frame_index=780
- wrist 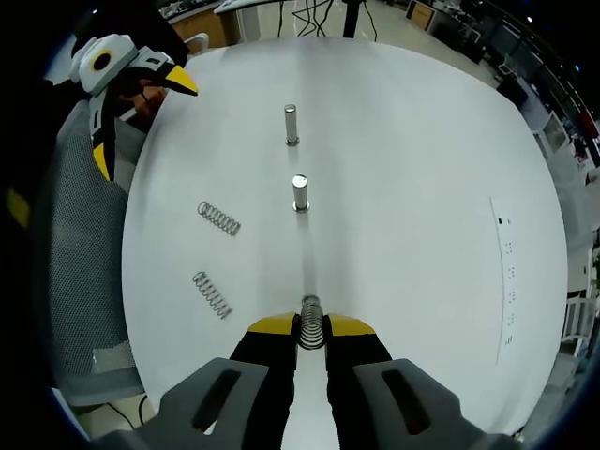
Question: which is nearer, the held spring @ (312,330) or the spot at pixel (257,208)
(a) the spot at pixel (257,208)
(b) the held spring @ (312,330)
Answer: (b)

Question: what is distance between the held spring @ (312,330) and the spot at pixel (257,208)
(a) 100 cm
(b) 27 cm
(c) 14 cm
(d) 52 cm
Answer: (c)

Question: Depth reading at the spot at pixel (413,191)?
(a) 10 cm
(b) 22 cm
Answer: (b)

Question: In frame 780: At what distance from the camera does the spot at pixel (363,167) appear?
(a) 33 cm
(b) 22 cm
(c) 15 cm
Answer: (b)

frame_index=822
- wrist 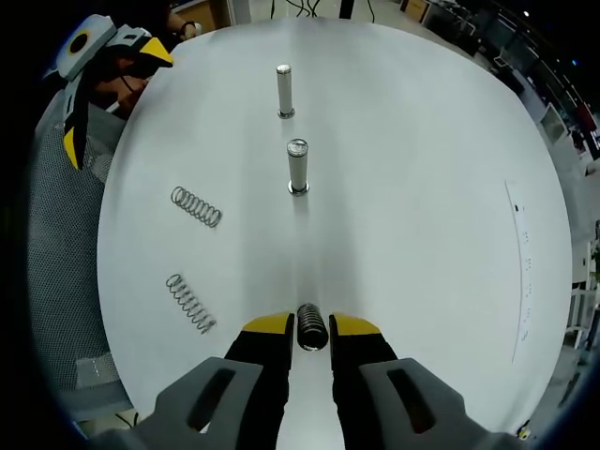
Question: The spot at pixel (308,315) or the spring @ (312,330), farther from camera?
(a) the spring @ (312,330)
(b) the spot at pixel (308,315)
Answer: (b)

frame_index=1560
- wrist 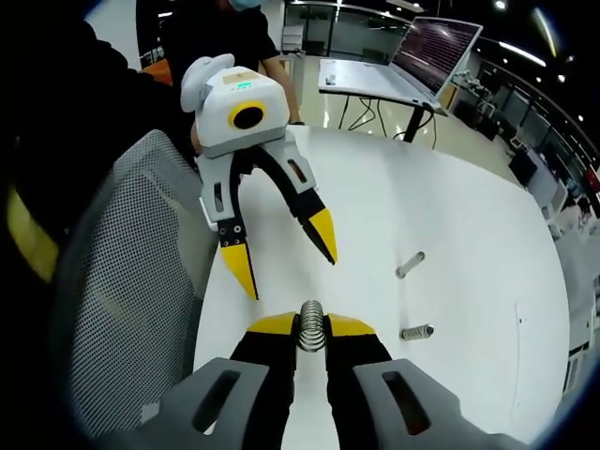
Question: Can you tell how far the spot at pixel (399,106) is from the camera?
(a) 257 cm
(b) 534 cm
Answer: (a)

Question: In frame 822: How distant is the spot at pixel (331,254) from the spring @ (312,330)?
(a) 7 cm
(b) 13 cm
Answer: (a)

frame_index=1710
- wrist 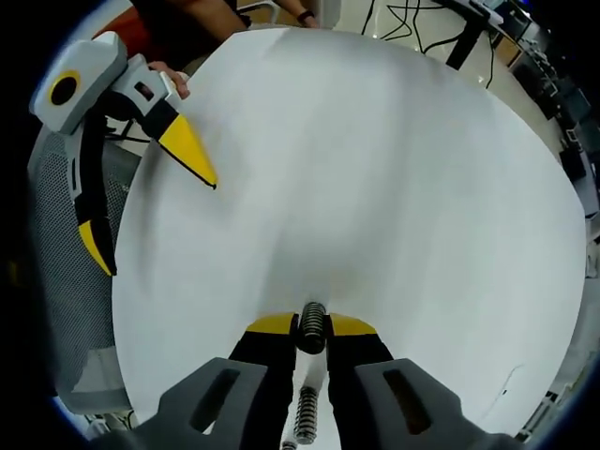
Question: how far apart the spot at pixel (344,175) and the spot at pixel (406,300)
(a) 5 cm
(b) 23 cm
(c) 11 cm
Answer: (c)

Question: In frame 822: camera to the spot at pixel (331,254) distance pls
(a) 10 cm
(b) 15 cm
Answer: (b)

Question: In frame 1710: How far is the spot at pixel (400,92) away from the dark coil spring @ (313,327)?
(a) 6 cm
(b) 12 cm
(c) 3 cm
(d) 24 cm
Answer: (d)

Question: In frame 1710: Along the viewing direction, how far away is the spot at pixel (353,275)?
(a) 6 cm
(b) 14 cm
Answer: (b)

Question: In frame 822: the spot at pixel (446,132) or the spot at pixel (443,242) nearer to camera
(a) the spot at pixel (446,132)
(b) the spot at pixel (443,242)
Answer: (b)

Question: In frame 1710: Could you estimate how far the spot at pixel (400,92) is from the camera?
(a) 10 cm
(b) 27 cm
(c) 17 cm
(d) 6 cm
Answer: (c)

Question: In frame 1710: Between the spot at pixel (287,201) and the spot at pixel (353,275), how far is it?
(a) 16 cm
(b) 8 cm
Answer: (b)

